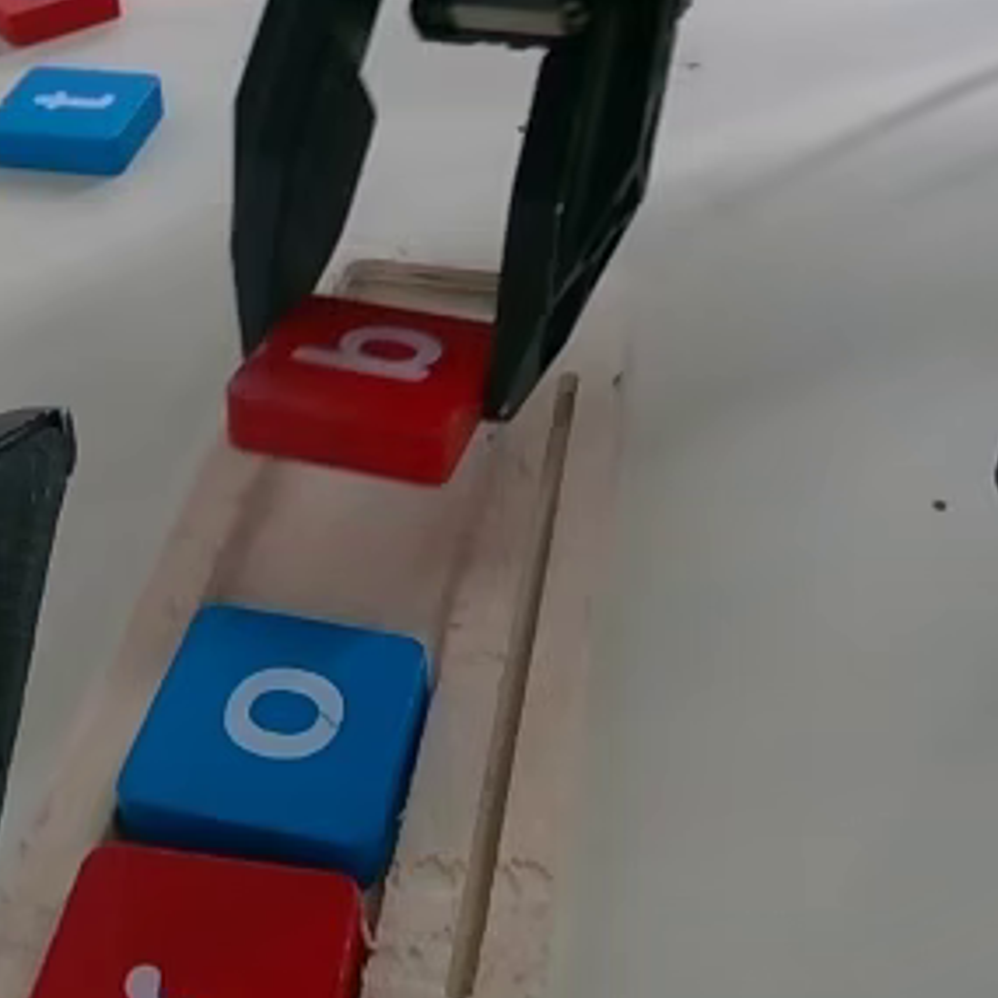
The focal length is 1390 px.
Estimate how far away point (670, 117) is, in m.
0.299
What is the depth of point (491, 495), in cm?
18.7
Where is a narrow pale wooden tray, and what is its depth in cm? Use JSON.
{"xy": [484, 565], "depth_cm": 17.8}
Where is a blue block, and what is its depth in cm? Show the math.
Location: (274, 747)
Endpoints: (149, 714), (410, 765)
Apparent size = sqrt((410 - 149)^2 + (765 - 714)^2) = 266 px
True size ≈ 2.9 cm
Depth = focal length * true size / apparent size = 1390 * 2.9 / 266 = 15.2 cm
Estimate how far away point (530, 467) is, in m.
0.191
